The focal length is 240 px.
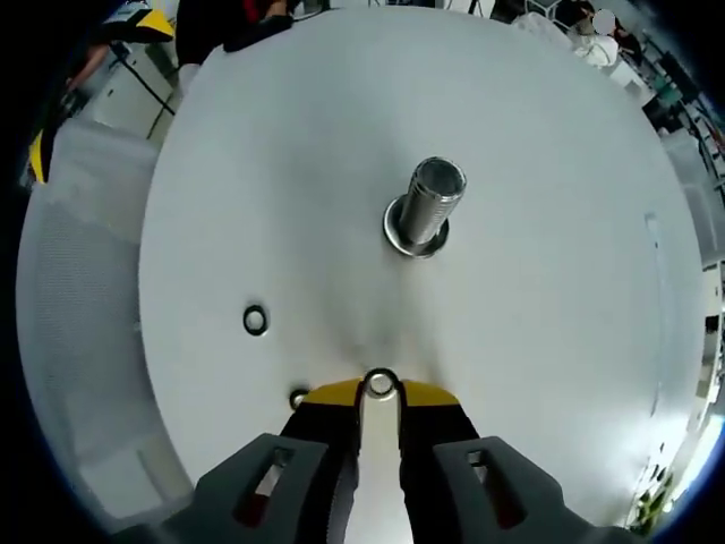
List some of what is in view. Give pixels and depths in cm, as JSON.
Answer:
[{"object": "washer", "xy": [382, 384], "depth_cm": 12.6}]

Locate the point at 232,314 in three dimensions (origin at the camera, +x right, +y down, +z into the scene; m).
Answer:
(-0.088, 0.024, 0.135)

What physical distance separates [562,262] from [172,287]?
293mm

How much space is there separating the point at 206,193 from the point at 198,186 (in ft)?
0.048

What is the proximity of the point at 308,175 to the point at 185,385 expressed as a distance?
18.0 cm

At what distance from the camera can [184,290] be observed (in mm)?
138

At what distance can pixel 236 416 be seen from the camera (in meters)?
0.125

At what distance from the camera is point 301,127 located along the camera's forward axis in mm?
153

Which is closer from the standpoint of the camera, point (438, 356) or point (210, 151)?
point (438, 356)

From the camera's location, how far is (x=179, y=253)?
5.57 inches

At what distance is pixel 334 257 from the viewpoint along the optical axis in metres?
0.139

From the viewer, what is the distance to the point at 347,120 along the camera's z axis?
0.153 metres

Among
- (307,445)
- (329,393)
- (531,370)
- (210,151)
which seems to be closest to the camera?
(307,445)

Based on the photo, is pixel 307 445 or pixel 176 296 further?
pixel 176 296

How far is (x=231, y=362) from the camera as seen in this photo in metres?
0.130

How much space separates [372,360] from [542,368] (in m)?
0.118

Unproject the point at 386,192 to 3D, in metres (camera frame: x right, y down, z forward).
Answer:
(0.010, -0.053, 0.144)

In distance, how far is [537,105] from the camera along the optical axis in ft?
0.527
